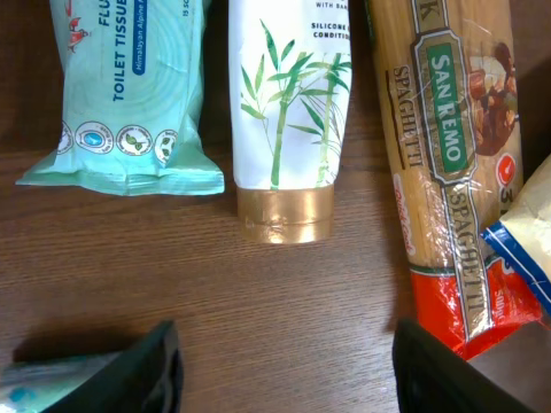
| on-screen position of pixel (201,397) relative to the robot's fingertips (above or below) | Below |
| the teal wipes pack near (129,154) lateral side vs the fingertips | Left |
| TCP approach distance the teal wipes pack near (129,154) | 8 cm |
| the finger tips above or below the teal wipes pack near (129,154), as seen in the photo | Below |
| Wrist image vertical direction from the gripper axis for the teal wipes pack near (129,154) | Up |
